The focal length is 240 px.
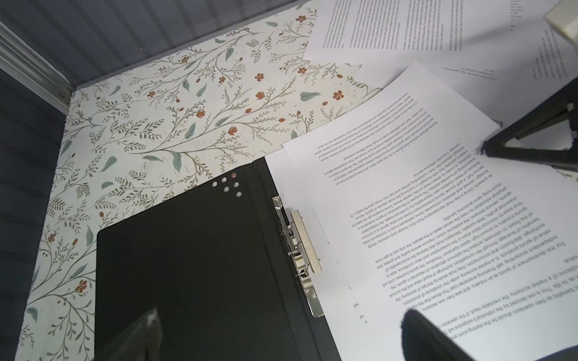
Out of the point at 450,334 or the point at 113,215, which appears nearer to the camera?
the point at 450,334

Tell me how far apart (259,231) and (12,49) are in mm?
581

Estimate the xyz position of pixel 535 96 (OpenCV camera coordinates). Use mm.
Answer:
(312, -100, 324)

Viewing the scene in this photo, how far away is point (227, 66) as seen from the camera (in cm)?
45.4

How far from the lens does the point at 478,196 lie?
285 millimetres

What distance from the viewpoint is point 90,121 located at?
0.457 m

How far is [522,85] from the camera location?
0.334 meters

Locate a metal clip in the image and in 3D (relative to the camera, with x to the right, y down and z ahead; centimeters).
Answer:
(299, 246), at (1.2, 7.3, 28.7)

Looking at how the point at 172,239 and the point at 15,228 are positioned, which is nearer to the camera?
the point at 172,239

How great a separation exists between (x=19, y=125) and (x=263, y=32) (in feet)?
1.581

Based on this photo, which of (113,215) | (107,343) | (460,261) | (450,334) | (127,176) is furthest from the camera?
(127,176)

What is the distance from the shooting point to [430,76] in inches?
14.35

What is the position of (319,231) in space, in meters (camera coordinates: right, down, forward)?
(0.037, 0.058, 0.297)

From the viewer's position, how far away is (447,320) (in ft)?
0.793

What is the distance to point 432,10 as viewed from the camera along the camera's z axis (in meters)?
0.419

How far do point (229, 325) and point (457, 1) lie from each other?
1.858 ft

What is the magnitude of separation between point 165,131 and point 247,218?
0.220 metres

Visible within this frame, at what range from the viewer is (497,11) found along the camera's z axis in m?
0.393
